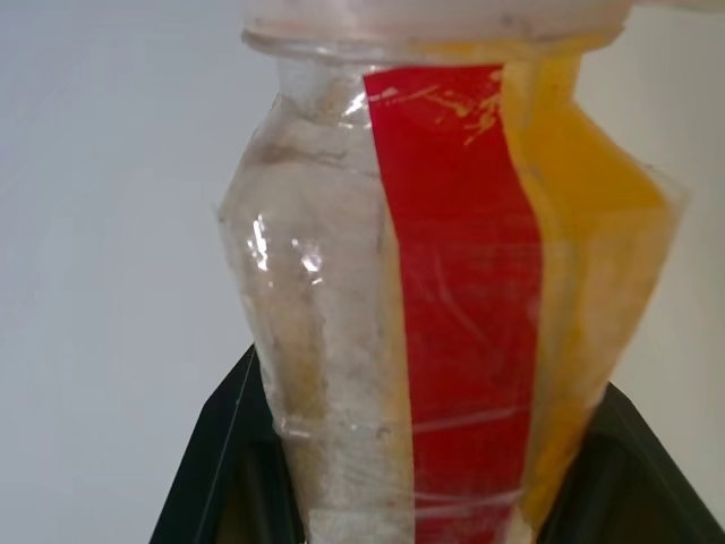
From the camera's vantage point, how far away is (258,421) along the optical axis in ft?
0.21

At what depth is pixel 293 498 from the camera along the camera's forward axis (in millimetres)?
66

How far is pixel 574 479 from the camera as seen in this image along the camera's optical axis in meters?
0.07

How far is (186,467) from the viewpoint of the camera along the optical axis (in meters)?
0.06

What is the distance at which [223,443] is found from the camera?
0.06 metres

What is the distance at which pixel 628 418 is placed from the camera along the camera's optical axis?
73 millimetres

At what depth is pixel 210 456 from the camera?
0.06 m

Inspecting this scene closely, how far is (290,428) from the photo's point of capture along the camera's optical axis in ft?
0.21

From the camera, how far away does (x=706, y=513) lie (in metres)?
0.06

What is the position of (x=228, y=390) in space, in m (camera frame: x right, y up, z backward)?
(-0.022, -0.019, -0.073)

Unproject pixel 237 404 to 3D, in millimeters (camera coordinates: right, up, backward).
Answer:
(-19, -20, -68)
